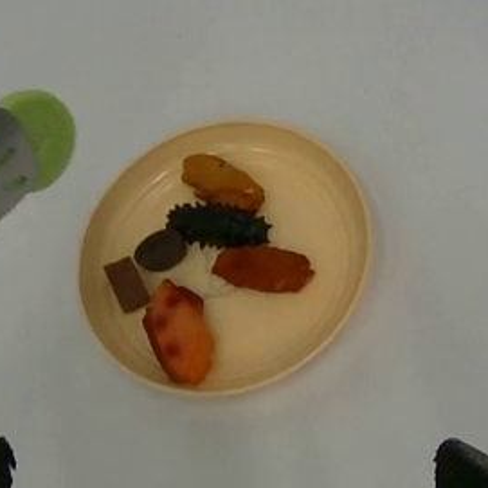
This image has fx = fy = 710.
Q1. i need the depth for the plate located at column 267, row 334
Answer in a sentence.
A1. Seen from the camera, the plate located at column 267, row 334 lies at a depth of 46.1 cm.

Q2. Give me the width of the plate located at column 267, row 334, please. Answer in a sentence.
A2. The plate located at column 267, row 334 is roughly 19.9 cm across.

